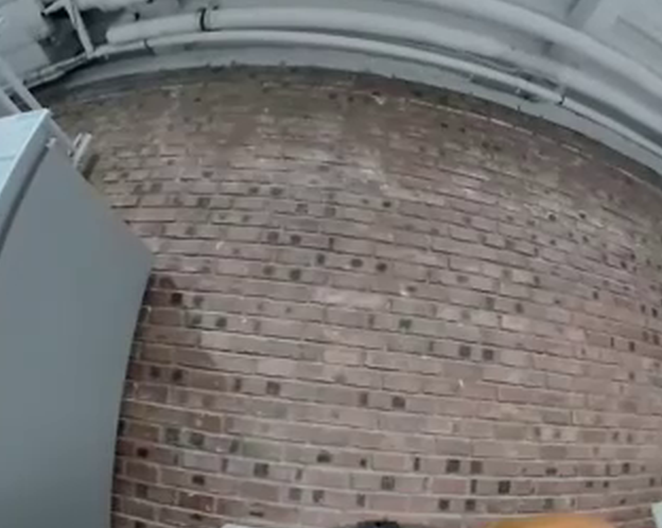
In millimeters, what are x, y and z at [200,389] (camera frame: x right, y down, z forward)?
(-387, 341, 851)

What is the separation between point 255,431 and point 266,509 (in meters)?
0.23

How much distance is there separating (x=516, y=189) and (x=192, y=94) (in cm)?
142.5

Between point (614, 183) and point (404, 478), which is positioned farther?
point (614, 183)

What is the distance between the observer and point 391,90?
1.43 metres

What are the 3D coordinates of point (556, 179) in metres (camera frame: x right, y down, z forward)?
(0.946, -0.425, 1.239)

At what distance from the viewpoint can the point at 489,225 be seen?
1.10m

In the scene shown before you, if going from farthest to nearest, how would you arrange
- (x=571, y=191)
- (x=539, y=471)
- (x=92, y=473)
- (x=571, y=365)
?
(x=571, y=191) > (x=571, y=365) > (x=539, y=471) > (x=92, y=473)

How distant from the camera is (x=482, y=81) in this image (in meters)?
1.41

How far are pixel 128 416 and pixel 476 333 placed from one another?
1.11 meters

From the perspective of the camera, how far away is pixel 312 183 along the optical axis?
116.5 centimetres

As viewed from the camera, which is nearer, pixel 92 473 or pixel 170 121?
pixel 92 473

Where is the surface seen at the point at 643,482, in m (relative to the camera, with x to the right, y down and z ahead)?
(1.172, 0.716, 0.663)

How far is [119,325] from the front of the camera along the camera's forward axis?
0.80 meters

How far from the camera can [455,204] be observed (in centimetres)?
113.8

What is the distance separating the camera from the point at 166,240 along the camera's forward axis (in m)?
1.07

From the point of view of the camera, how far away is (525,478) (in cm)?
71.1

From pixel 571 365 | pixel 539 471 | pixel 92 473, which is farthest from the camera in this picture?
pixel 571 365

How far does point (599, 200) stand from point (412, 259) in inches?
39.09

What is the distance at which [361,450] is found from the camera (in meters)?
0.77

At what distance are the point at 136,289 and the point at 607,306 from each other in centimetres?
161.9

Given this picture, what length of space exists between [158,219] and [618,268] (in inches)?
69.84

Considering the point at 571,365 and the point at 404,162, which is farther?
the point at 404,162
